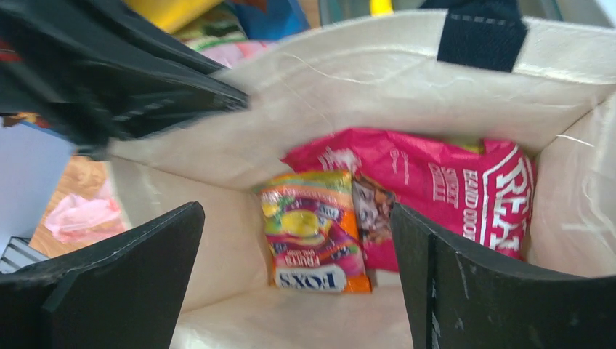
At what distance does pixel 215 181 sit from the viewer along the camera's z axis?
34.5cm

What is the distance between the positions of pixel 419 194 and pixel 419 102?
0.391 ft

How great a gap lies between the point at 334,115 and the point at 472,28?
12.6 centimetres

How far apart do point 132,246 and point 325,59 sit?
15.6 centimetres

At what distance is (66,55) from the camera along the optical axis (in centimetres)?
14.5

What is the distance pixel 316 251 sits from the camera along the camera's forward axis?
1.199 ft

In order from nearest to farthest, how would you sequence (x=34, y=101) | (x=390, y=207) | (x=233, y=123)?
(x=34, y=101)
(x=233, y=123)
(x=390, y=207)

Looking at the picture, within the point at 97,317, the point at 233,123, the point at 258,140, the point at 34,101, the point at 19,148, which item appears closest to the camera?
the point at 97,317

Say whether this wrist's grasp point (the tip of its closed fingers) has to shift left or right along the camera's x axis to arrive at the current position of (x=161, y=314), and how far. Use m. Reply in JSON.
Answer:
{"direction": "left", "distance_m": 0.045}

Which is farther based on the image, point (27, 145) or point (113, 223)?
point (27, 145)

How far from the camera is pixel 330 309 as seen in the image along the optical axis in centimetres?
33.6

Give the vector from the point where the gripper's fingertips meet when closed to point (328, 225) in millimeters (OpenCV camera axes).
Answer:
(34, 42, 210)

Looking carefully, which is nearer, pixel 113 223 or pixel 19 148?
pixel 113 223

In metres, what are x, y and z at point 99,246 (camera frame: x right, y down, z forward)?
(-0.061, 0.022, 0.092)

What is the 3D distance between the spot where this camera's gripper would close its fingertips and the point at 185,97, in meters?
0.102

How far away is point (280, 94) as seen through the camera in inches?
8.96

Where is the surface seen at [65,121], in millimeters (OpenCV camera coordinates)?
(-130, -28, 168)

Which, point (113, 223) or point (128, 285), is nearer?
point (128, 285)

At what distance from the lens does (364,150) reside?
0.319m

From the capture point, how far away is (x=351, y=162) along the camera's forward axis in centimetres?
33.6

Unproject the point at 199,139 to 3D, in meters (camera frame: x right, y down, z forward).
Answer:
(-0.091, -0.029, 0.268)

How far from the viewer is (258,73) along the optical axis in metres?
0.203

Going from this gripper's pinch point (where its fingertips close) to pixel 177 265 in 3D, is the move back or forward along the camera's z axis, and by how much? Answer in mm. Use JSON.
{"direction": "back", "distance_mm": 28}

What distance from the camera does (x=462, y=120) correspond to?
9.82 inches

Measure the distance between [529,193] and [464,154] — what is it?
0.068 meters

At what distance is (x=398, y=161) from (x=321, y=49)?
0.160 metres

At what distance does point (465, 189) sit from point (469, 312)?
24.4cm
